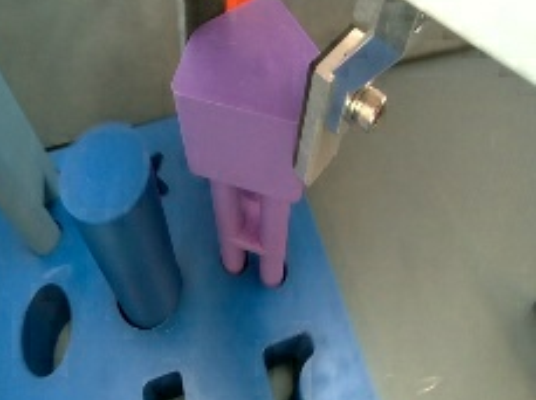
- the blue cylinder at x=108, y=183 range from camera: 15.8 centimetres
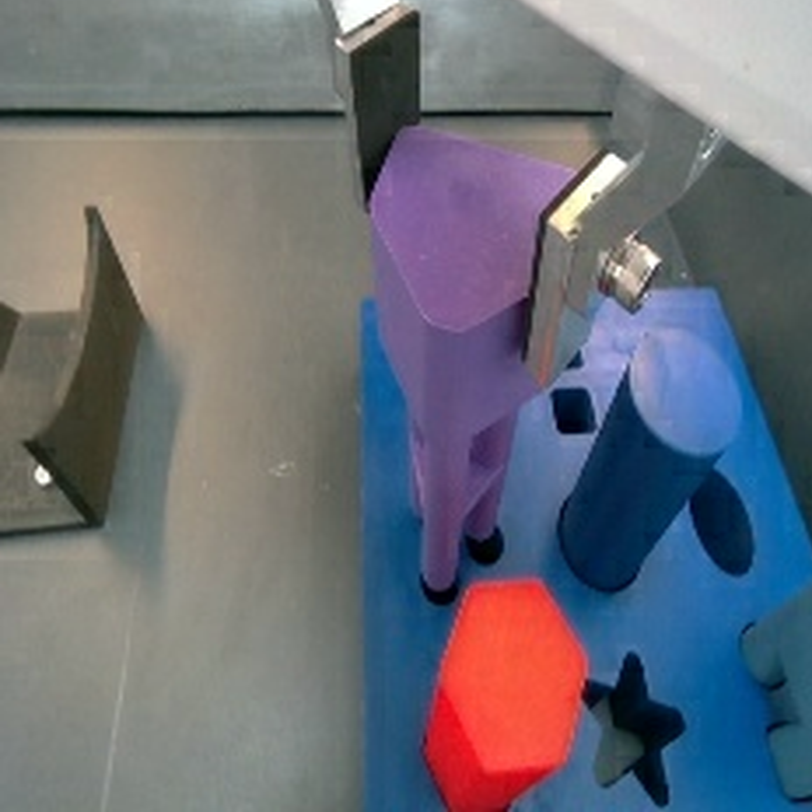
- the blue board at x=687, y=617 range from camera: 25.7 centimetres
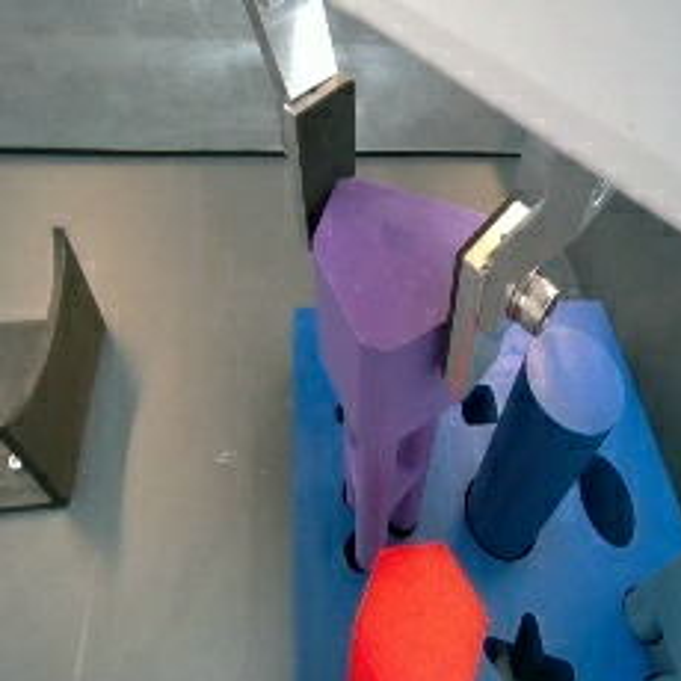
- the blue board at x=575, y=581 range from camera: 25.0 centimetres
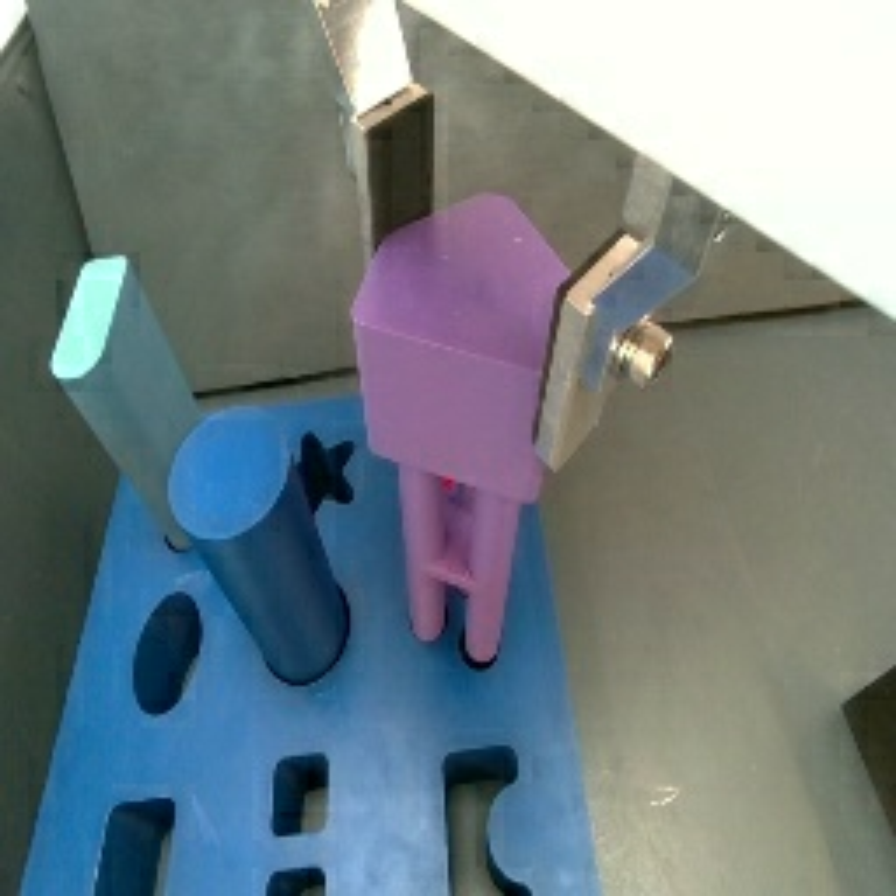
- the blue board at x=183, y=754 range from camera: 23.9 centimetres
